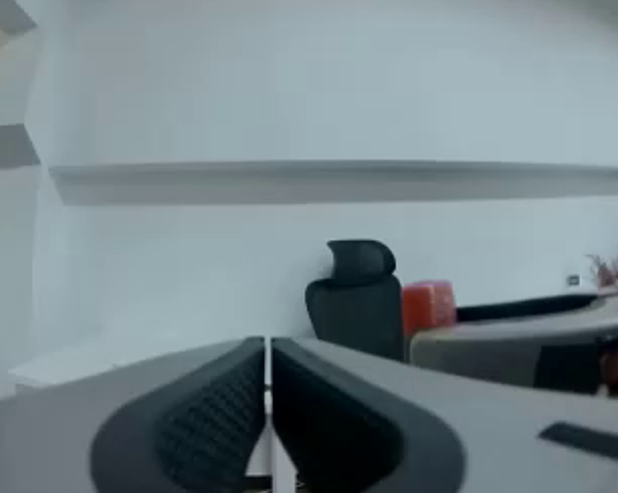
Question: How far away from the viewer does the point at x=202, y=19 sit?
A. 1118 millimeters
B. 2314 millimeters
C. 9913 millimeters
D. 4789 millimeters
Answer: A.

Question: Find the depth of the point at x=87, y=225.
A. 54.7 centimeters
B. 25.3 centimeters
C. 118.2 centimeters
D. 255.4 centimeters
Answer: C.

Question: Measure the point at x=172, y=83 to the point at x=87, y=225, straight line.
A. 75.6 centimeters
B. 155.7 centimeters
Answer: A.

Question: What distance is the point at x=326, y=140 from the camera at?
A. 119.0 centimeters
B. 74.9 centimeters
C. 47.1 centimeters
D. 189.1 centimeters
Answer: A.

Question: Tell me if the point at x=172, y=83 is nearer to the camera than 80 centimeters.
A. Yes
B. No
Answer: B.

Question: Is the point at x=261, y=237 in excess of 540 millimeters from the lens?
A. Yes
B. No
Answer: A.

